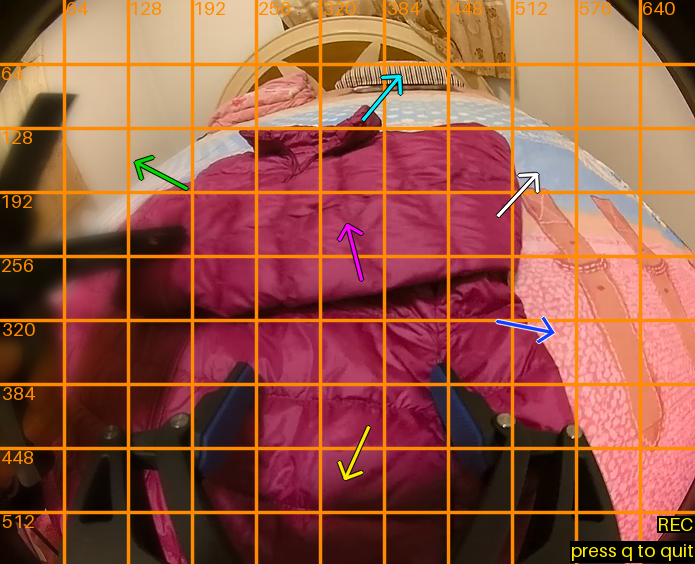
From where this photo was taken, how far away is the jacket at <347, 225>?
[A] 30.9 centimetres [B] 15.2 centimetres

[B]

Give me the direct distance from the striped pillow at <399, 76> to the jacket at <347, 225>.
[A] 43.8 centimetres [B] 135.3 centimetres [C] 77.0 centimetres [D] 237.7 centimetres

[B]

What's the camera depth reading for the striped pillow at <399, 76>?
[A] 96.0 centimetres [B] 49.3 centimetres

[A]

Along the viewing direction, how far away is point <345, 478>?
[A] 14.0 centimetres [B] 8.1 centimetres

[B]

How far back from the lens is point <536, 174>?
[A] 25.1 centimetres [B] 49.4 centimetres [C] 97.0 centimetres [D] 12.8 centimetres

[A]

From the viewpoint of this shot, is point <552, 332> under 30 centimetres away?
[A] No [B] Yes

[B]

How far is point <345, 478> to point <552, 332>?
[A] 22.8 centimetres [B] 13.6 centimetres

[B]

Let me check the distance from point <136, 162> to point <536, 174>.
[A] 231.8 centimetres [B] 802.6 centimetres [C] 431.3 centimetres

[A]

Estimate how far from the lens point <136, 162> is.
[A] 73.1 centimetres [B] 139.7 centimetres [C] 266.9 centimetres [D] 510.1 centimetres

[B]

